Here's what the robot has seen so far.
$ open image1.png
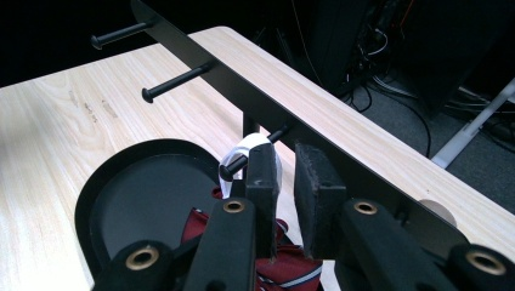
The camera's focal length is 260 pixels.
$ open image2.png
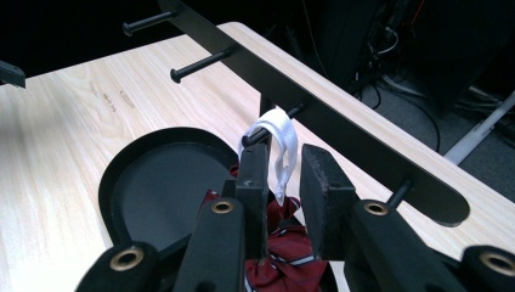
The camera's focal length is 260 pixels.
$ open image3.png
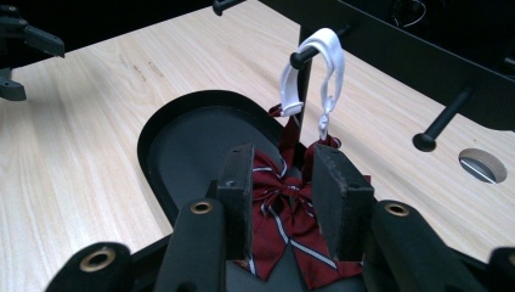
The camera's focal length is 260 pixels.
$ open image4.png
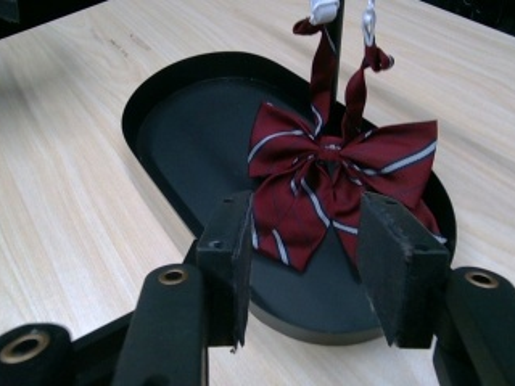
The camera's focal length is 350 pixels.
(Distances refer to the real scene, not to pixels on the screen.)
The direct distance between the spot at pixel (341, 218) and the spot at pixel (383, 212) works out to 0.158 m.
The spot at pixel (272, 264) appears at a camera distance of 0.233 m.
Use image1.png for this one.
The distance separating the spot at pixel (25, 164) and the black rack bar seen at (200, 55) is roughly 0.316 m.
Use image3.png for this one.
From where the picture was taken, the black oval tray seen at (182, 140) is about 0.330 m away.
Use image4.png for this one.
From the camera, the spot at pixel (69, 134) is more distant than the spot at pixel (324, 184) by 0.092 m.
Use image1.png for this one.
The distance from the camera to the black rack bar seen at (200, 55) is 0.158 m.
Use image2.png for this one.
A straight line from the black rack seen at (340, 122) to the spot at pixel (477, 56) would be 1.328 m long.
